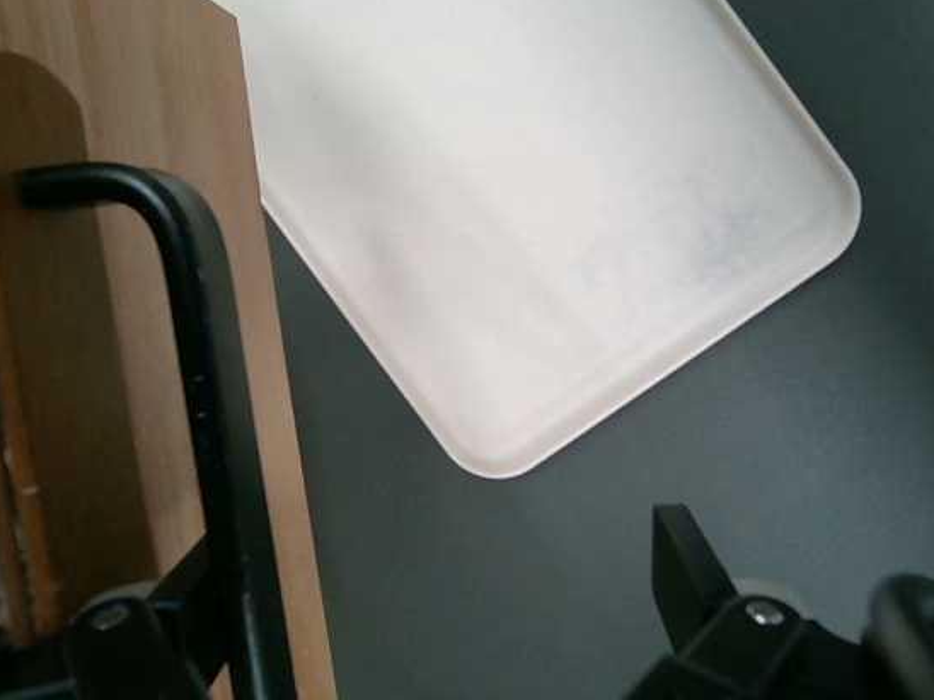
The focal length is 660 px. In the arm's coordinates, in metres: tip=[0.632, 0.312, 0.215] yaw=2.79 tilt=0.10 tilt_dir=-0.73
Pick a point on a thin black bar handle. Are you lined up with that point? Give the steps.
Thin black bar handle: at (176, 213)
Spot straight below the gripper: (517, 348)
Error right in the image ≈ -0.042 m
Error up in the image ≈ 0.071 m
Image right, in the arm's axes = (cos(yaw), sin(yaw)) = (cos(2.79), sin(2.79)) = (-0.939, 0.344)
Image up, in the arm's axes = (-sin(yaw), cos(yaw)) = (-0.344, -0.939)
Move = error right × image right + error up × image up = -0.042 × (-0.939, 0.344) + 0.071 × (-0.344, -0.939) = (0.015, -0.081) m
Goal = tip + move = (0.632, 0.312) + (0.015, -0.081) = (0.647, 0.231) m
Length of the move = √(0.015² + (-0.081)²) = 0.082 m
Lined up (within 0.02 m)? 0.082 ≥ 0.02, so no
